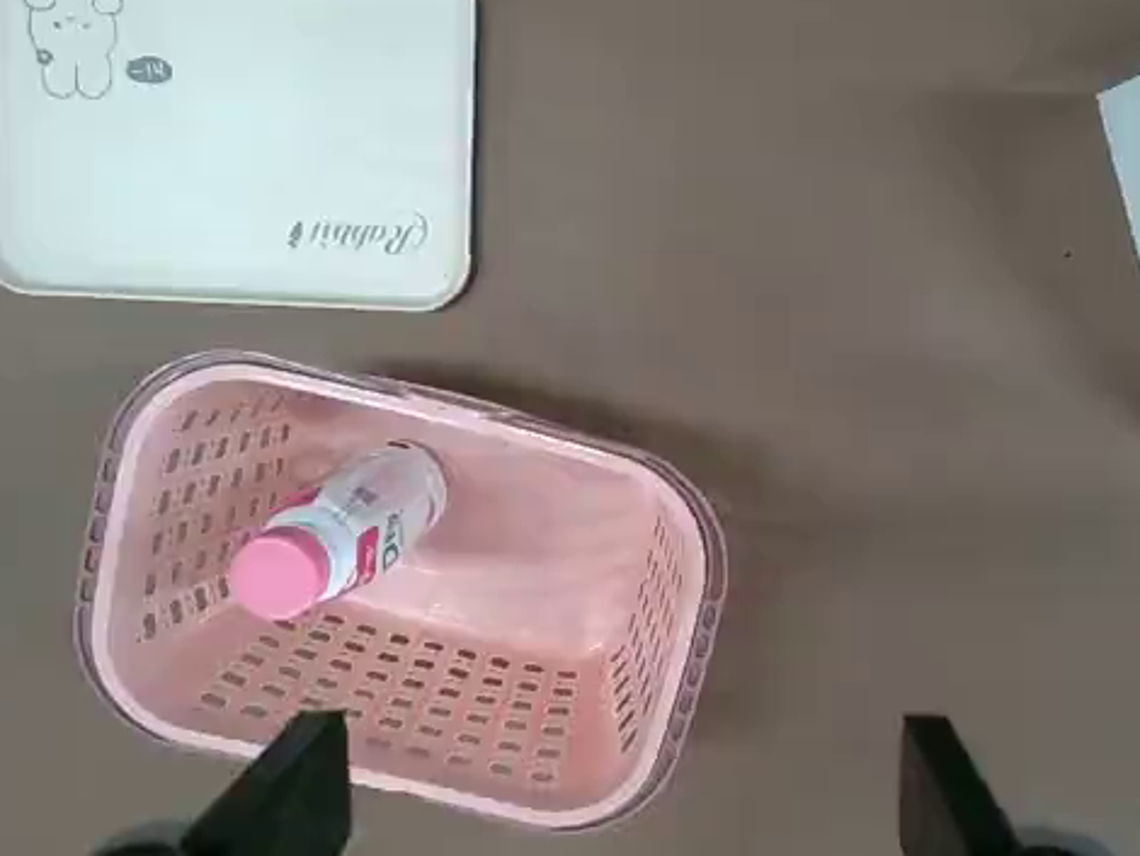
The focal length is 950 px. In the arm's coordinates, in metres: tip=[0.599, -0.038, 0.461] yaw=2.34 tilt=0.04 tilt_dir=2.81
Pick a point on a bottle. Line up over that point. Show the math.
Bottle: at (340, 534)
Spot straight below the gripper: (650, 463)
Error right in the picture ≈ -0.144 m
Error up in the picture ≈ -0.030 m
Picture right, in the arm's axes = (cos(yaw), sin(yaw)) = (cos(2.34), sin(2.34)) = (-0.696, 0.718)
Picture up, in the arm's axes = (-sin(yaw), cos(yaw)) = (-0.718, -0.696)
Move = error right × picture right + error up × picture up = -0.144 × (-0.696, 0.718) + (-0.030) × (-0.718, -0.696) = (0.122, -0.083) m
Goal = tip + move = (0.599, -0.038) + (0.122, -0.083) = (0.721, -0.121) m
Length of the move = √(0.122² + (-0.083)²) = 0.148 m
Already lined up (within 0.02 m)? 0.148 ≥ 0.02, so no
